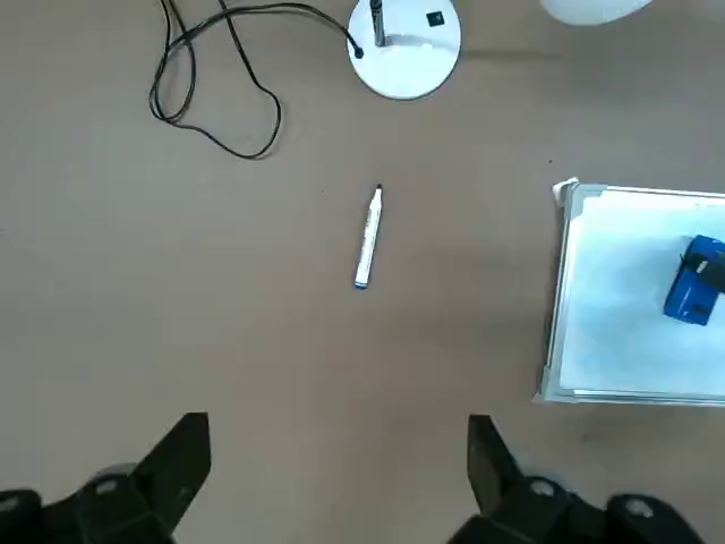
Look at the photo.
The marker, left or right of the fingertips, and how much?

0.017 m right

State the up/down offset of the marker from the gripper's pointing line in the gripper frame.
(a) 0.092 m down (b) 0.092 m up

(b)

